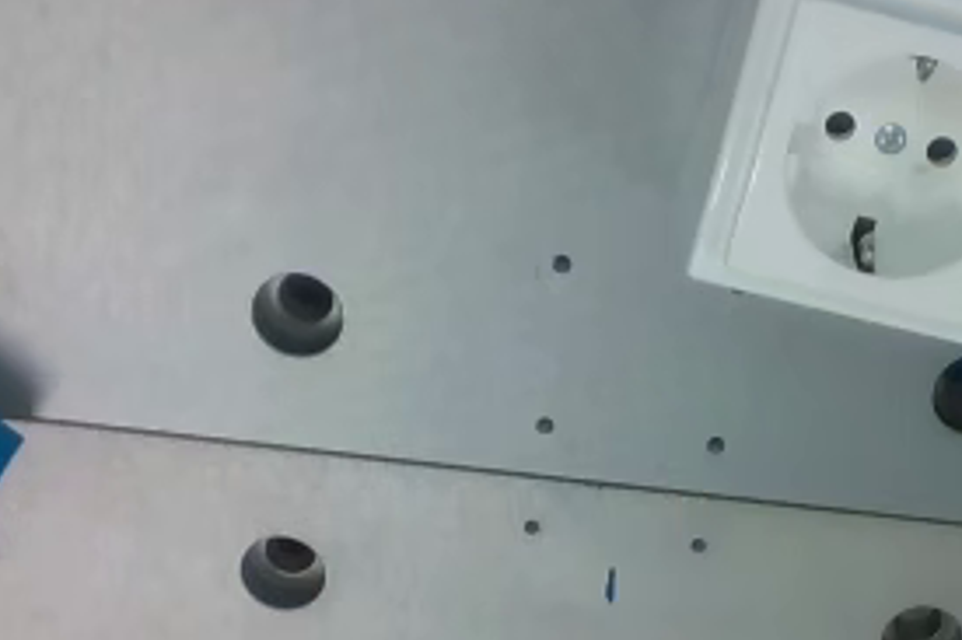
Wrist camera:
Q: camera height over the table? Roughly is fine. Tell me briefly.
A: The lens's height over the table is 402 mm.
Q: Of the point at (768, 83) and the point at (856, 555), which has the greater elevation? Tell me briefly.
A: The one that's higher is the point at (768, 83).
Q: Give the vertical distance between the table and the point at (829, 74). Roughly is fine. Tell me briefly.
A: The point at (829, 74) is 49 mm above the table.
